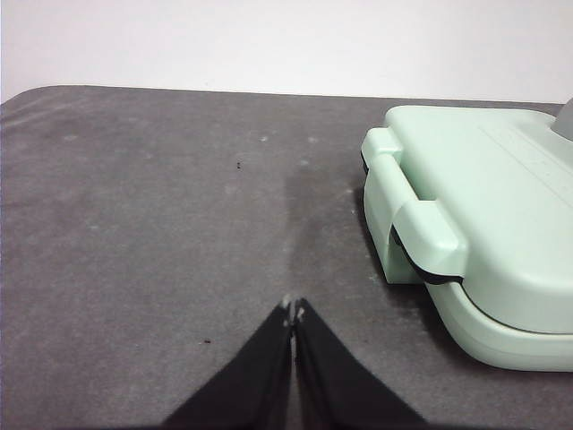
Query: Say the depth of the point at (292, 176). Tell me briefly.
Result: Around 44.4 centimetres.
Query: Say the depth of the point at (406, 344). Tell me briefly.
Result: Around 26.0 centimetres.
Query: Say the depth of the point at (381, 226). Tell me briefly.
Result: Around 29.3 centimetres.
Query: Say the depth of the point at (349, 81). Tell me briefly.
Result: Around 69.6 centimetres.
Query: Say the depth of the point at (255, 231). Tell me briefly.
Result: Around 35.5 centimetres.
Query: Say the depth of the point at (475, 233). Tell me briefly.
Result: Around 21.7 centimetres.
